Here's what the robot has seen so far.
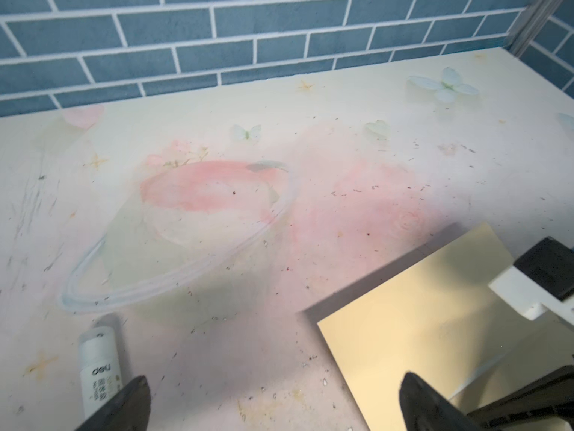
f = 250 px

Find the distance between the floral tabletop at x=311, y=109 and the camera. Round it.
About 41 centimeters.

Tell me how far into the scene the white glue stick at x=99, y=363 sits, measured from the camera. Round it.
17 centimeters.

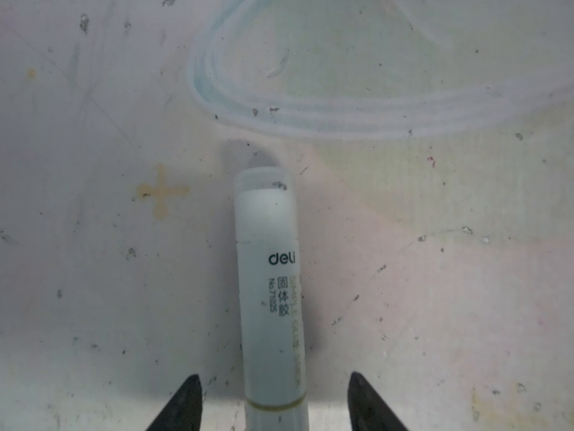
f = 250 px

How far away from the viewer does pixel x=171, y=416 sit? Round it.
7 centimeters, roughly.

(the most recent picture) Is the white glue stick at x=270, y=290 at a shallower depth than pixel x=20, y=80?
Yes.

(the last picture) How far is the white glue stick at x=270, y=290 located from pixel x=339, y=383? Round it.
It comes to 6 centimeters.

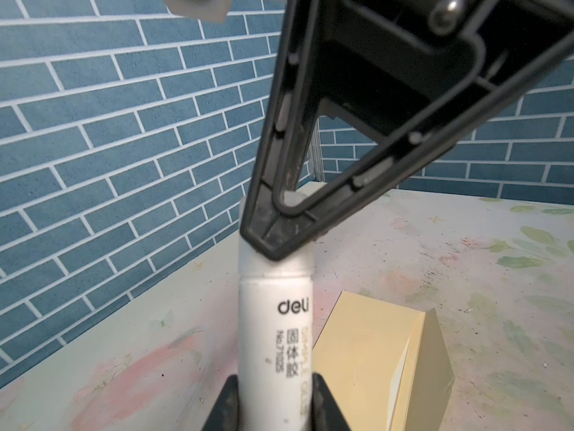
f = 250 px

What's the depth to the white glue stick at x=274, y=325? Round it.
Its depth is about 7 centimeters.

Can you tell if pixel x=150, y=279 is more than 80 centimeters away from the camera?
No.

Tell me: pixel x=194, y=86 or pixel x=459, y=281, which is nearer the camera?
The nearer one is pixel x=459, y=281.

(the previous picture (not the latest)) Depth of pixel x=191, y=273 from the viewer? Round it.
Estimated at 11 centimeters.

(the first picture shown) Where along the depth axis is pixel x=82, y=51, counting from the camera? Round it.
Estimated at 35 centimeters.

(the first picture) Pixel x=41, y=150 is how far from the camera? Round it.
I'd say 31 centimeters.

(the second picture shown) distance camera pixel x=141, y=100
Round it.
Maybe 12 centimeters.

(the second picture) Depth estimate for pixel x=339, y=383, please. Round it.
The camera is 11 centimeters from pixel x=339, y=383.

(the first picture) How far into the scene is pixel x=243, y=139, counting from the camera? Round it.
Maybe 36 centimeters.

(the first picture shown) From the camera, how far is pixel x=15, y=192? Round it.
Approximately 28 centimeters.

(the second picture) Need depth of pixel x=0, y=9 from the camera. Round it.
Roughly 12 centimeters.

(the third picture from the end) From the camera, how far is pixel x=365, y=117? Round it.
The camera is 41 centimeters from pixel x=365, y=117.

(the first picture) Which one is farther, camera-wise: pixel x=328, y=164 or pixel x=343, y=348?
Pixel x=328, y=164, it's more distant.

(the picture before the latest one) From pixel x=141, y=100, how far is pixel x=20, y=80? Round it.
Estimated: 6 centimeters.

